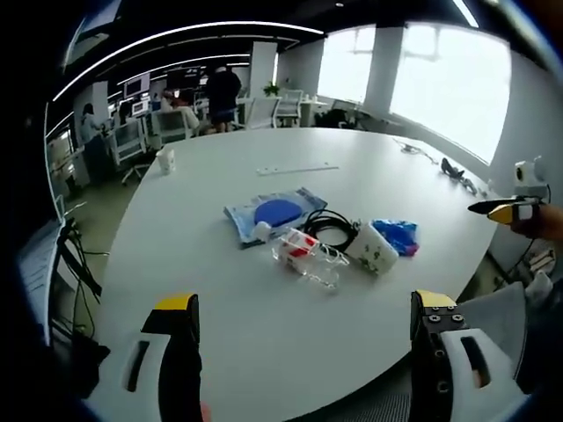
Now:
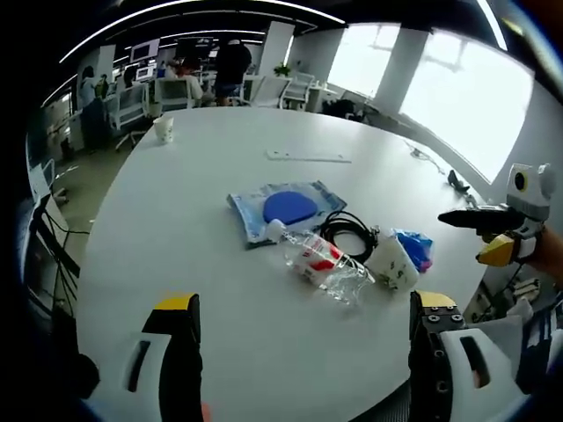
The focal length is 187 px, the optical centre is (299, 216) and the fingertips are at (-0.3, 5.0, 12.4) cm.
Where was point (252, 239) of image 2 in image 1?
[245, 240]
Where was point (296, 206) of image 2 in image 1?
[283, 210]
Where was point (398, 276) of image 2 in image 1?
[374, 258]
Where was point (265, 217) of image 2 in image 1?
[255, 222]
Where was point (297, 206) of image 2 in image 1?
[284, 210]
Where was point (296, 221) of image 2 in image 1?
[284, 222]
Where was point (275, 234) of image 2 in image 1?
[263, 234]
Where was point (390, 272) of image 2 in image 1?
[366, 254]
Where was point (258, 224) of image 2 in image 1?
[249, 228]
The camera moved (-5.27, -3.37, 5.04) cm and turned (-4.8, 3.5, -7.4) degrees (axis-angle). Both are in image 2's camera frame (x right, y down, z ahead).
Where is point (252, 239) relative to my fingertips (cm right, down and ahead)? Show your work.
Same point in image 1: (245, 240)
Lens distortion: small
Without the rotation = (245, 240) rotated by (4.8, -3.5, 7.4) degrees = (231, 217)
Parallax in y = 217 - 239 = -22 px
Pixels from centre = 217 - 216 = 1 px
Depth = (focal length × move down - pixels from centre × move ahead) / parallax = (187 × (-3.37) - 1 × 5.04) / (-22) = (-630.19 - 5.04) / (-22) = -635.23 / (-22) = 28.9 cm
Right of the camera ≈ -7.4 cm
Down from the camera ≈ 3.7 cm
Offset = (right, down, depth) - fingertips = (-7.4, 3.7, 28.9) - (-0.3, 5.0, 12.4) = (-7.1, -1.3, 16.5) cm
Between the fingers? no
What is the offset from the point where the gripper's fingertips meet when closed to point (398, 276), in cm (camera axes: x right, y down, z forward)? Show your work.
Same point in image 1: (374, 258)
Lens distortion: too large to triangulate
Depth ≈ 25.1 cm
Right of the camera ≈ 15.3 cm
Down from the camera ≈ 9.4 cm
Offset = (right, down, depth) - fingertips = (15.3, 9.4, 25.1) - (-0.3, 5.0, 12.4) = (15.6, 4.4, 12.7) cm
Between the fingers? no
